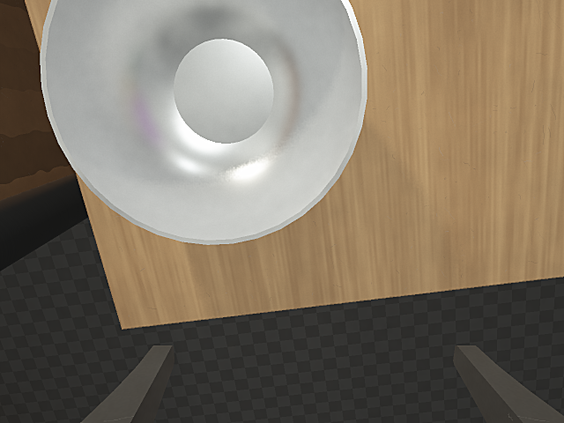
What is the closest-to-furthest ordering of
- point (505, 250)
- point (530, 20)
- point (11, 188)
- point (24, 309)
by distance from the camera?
point (530, 20) → point (505, 250) → point (11, 188) → point (24, 309)

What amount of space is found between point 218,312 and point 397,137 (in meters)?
0.205

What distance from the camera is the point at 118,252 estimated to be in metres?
0.322

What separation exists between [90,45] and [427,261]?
28.8 cm

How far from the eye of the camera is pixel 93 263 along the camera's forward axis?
1.012 meters

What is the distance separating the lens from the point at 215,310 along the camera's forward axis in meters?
0.337

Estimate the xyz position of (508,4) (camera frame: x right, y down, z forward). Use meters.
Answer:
(0.154, -0.141, 0.266)

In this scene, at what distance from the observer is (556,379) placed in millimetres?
1093

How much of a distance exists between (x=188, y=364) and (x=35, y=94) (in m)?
0.769

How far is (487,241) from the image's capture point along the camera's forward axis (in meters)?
0.315

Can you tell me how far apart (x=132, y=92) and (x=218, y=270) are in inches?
5.93

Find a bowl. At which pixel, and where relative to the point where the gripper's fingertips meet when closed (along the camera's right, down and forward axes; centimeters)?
(205, 107), offset (-6.6, -12.0, 16.1)

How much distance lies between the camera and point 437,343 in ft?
3.495

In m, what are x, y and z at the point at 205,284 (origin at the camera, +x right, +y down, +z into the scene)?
(-0.064, 0.061, 0.330)

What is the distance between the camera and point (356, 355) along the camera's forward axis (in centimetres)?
108.0

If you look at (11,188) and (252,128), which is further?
(11,188)

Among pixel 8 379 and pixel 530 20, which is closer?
pixel 530 20

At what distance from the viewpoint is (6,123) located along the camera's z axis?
63.7 centimetres
